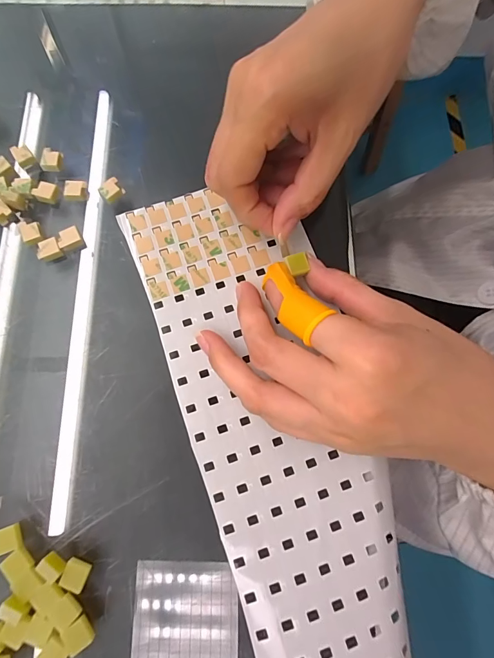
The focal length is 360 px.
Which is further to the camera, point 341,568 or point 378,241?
point 378,241

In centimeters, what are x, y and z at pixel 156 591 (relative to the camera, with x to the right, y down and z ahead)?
(-53.2, 148.0, 202.2)

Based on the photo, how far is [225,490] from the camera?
174mm

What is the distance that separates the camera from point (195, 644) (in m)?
2.06

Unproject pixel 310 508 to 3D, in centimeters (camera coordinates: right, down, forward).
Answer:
(2.8, 8.5, 17.5)

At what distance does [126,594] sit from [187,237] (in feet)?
7.63

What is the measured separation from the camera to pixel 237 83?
0.501 feet

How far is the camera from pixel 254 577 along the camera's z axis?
0.17m

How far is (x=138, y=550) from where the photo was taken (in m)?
2.09

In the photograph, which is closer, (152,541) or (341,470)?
(341,470)

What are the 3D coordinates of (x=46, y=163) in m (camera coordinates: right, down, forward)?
(-0.120, -0.098, 0.199)

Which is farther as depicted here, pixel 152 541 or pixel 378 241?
pixel 152 541

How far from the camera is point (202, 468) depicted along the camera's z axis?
0.17 metres

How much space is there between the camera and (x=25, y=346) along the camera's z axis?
87.4cm

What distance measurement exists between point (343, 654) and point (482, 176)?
369mm

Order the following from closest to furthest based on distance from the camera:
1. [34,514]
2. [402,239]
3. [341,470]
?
[341,470] < [402,239] < [34,514]

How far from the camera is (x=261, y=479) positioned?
176 millimetres

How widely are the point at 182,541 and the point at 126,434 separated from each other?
1819mm

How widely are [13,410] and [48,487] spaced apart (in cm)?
20.7

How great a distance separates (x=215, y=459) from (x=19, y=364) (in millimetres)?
888

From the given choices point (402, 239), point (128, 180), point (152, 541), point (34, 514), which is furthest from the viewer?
point (152, 541)

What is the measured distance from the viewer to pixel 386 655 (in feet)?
0.54

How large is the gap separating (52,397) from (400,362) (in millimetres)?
956
